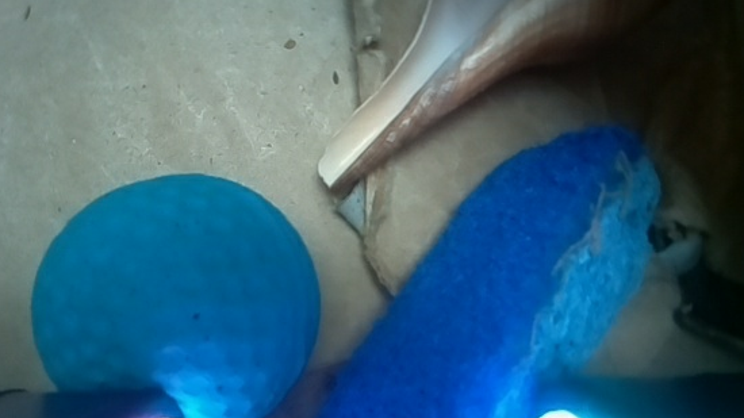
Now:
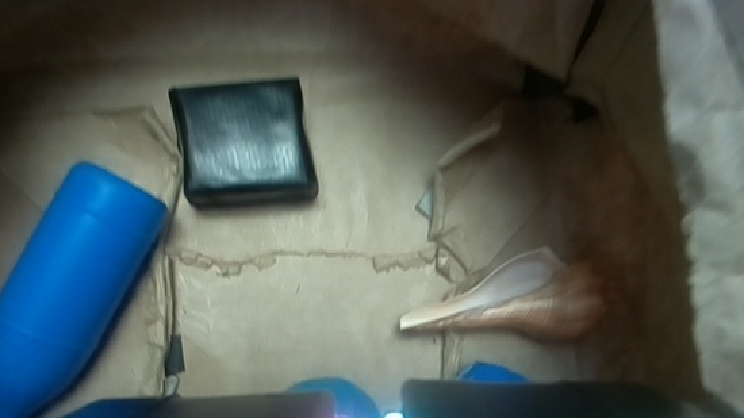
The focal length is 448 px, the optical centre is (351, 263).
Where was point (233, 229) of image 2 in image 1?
out of view
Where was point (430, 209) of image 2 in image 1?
out of view
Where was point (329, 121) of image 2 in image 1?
out of view
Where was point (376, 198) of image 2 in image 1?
out of view
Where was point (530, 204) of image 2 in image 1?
out of view
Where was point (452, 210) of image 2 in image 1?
out of view
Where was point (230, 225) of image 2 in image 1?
out of view
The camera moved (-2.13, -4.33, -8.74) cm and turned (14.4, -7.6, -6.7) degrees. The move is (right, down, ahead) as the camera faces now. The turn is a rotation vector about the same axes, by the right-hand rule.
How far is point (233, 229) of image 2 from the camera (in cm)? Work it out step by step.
Same point in image 1: out of view, so can't triangulate
Depth by eye ≈ 18.1 cm
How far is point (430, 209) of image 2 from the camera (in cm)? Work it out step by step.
Same point in image 1: out of view, so can't triangulate
Depth by eye ≈ 19.1 cm
